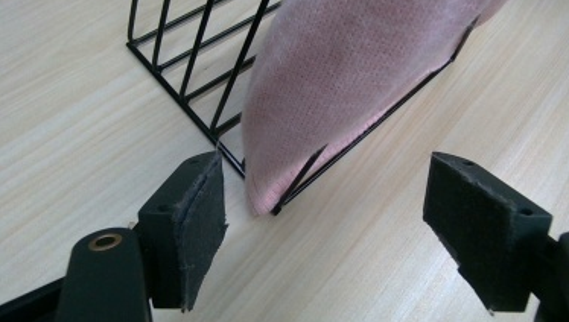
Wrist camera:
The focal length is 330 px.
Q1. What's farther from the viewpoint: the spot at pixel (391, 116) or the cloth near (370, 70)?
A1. The spot at pixel (391, 116).

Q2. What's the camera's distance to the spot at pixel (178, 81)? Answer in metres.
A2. Approximately 0.232 metres.

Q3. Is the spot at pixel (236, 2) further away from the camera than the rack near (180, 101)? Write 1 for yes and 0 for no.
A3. 1

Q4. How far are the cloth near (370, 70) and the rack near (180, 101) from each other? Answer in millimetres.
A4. Approximately 155 millimetres.

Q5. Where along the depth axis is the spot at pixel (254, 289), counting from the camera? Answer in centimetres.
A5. Approximately 18.1 centimetres.

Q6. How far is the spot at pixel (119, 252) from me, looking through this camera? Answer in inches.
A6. Approximately 2.5 inches.

